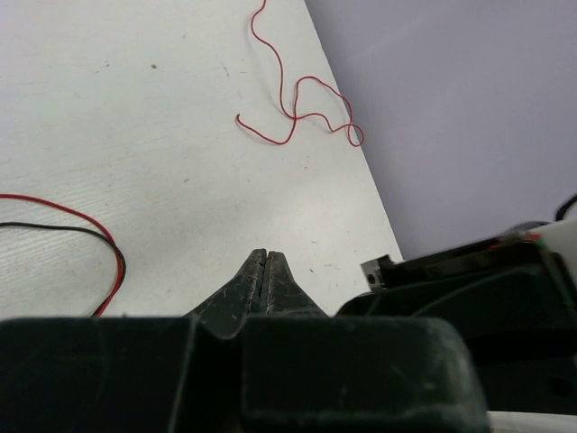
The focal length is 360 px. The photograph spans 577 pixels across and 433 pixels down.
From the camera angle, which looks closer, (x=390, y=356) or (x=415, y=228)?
(x=390, y=356)

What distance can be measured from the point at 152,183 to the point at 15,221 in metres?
0.132

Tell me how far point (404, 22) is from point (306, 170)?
12.87 inches

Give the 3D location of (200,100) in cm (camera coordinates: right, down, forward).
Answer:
(-10.5, -15.5, 45.8)

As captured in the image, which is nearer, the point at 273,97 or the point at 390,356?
the point at 390,356

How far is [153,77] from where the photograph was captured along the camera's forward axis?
1.364ft

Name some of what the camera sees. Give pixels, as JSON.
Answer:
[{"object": "loose red cable", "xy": [297, 108]}]

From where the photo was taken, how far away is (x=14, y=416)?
0.096 ft

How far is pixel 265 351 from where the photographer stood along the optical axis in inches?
1.30

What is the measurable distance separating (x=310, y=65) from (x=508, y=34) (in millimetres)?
318

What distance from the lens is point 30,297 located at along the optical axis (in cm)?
29.4

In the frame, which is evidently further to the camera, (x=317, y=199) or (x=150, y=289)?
(x=317, y=199)

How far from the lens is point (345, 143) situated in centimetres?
68.0

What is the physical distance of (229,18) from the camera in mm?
525

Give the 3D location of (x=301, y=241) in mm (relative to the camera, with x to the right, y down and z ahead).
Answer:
(30, 32, 538)

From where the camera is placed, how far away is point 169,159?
0.409 m

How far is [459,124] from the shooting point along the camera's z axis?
629 mm

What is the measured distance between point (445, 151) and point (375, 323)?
706mm
